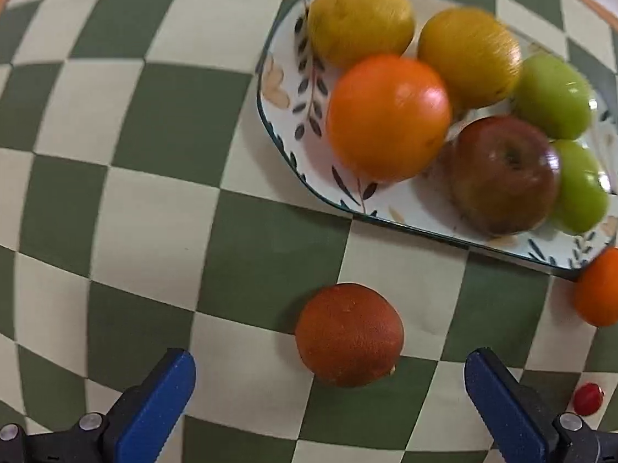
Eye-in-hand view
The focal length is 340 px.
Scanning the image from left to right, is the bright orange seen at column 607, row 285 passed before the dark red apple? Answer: No
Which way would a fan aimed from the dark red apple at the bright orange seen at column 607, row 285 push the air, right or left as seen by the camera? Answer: Right
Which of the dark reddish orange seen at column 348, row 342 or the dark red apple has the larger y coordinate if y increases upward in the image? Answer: The dark red apple
